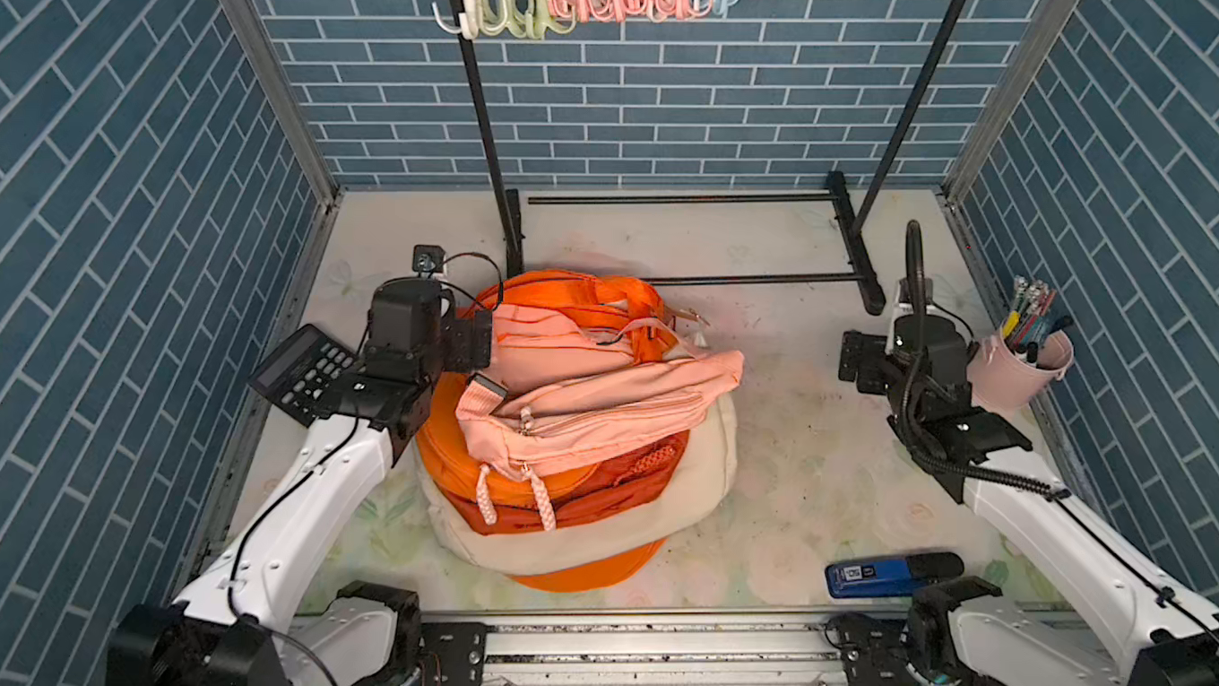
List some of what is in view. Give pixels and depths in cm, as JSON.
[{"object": "white plastic hook", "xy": [466, 26], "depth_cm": 72.2}, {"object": "black calculator", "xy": [304, 372], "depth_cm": 96.4}, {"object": "blue black stapler", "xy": [884, 572], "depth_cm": 77.4}, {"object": "black clothes rack", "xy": [851, 229], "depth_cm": 114.4}]
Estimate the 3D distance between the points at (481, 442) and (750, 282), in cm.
58.3
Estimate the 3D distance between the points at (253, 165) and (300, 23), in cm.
23.3
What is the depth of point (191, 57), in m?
0.880
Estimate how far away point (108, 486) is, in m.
0.731
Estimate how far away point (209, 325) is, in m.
0.910
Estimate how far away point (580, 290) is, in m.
0.950
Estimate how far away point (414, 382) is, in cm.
62.6
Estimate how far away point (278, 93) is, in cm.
106.9
